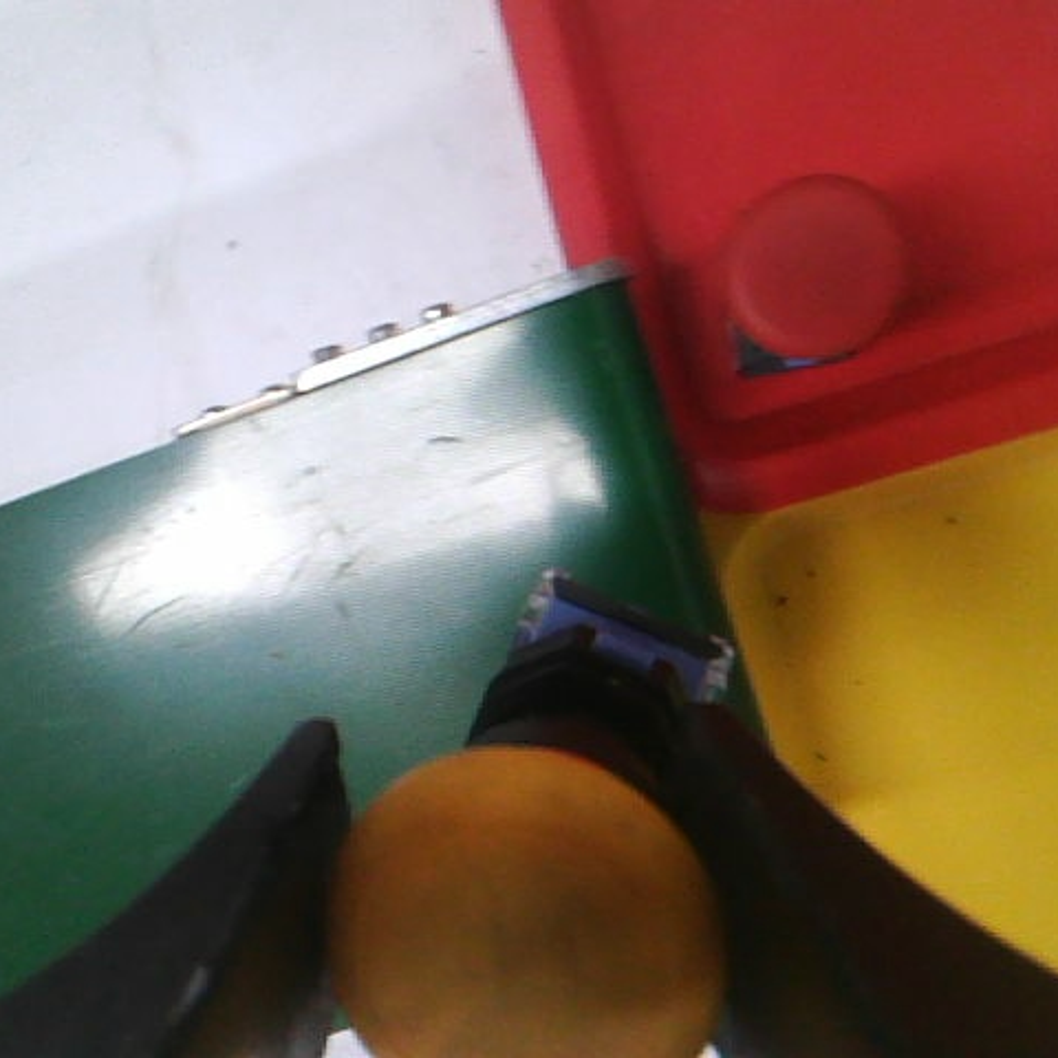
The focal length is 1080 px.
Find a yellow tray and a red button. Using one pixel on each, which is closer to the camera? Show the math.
Yellow tray: at (975, 633), depth ≈ 30.0 cm
Red button: at (818, 258), depth ≈ 22.4 cm
Depths: 22.4 < 30.0
Closer: red button
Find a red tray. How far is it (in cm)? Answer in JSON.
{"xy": [1032, 137], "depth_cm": 28.8}
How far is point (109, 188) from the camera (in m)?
0.329
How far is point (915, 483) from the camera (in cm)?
29.8
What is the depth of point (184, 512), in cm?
25.6
